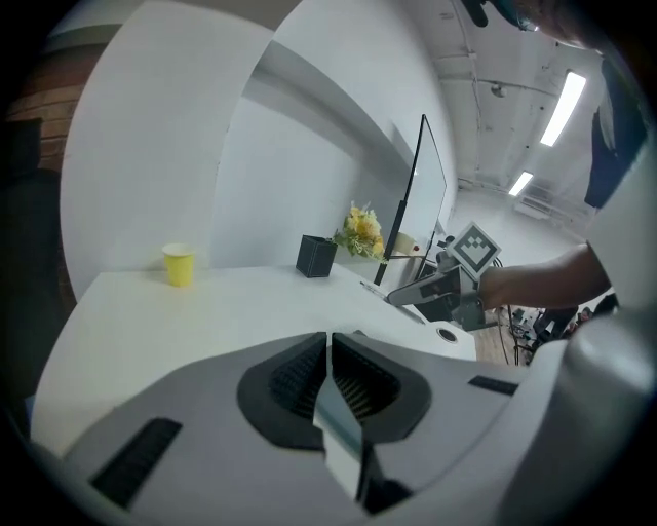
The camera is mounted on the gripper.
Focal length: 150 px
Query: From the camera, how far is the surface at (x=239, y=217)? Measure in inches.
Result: 20.6
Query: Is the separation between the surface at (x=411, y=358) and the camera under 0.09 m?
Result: Yep
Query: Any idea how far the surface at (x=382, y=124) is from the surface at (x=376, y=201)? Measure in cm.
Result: 53.7
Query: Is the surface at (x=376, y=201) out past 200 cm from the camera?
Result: Nope
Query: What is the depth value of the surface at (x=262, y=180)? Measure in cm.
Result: 52.7
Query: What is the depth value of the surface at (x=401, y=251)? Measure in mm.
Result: 813
